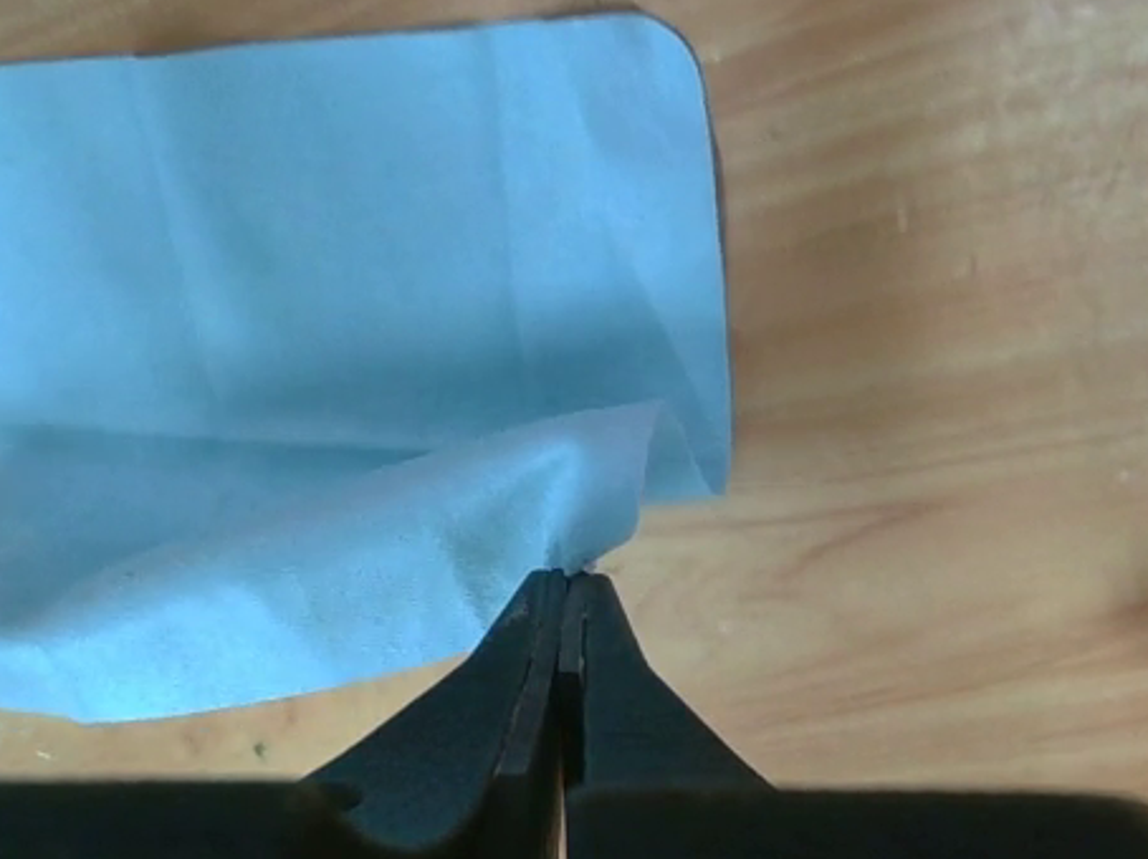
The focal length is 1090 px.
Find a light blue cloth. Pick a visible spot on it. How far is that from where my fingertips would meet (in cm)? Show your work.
Where the fingertips would meet: at (570, 602), depth: about 14.9 cm
Light blue cloth: at (307, 276), depth: about 16.4 cm
Ahead = object depth - fingertip depth = 16.4 - 14.9 = 1.5 cm
Right of the fingertips: about -4.0 cm
Down from the fingertips: about -4.7 cm
Straight-line distance = sqrt(ahead^2 + right^2 + down^2) = sqrt(1.5^2 + (-4.0)^2 + (-4.7)^2) = 6.4 cm
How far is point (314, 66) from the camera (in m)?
0.147
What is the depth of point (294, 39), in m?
0.146
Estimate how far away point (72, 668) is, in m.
0.153
